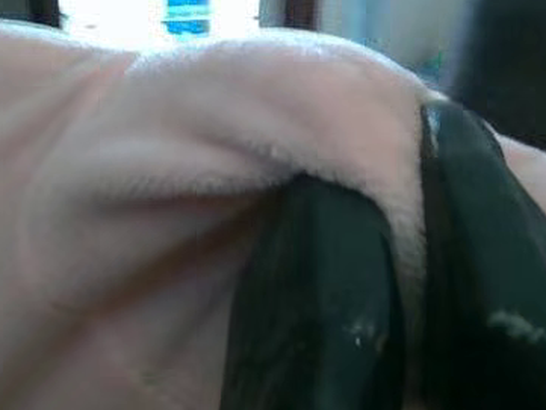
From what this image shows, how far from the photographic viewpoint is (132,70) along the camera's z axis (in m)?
0.103

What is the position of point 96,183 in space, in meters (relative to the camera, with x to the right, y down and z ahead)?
(-0.024, -0.003, 0.083)

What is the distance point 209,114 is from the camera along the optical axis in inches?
3.17

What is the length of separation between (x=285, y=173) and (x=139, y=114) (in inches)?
1.12

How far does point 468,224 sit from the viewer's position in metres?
0.064

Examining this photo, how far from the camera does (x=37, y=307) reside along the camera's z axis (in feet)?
0.307

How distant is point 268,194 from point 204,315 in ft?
0.077

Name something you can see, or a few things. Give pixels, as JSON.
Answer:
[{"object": "pillow", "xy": [5, 236]}]

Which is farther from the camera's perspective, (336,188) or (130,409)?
(130,409)

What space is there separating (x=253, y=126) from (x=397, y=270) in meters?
0.024

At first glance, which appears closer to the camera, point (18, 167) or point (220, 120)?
point (220, 120)

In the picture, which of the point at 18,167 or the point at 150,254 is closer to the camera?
the point at 150,254

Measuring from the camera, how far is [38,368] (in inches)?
3.77

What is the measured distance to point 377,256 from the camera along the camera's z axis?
6.3 centimetres

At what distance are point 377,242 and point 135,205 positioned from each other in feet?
0.113

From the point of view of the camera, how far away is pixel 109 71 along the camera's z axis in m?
0.119

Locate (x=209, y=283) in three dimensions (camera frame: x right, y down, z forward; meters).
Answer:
(-0.009, 0.011, 0.087)

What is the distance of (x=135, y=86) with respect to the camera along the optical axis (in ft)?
0.314
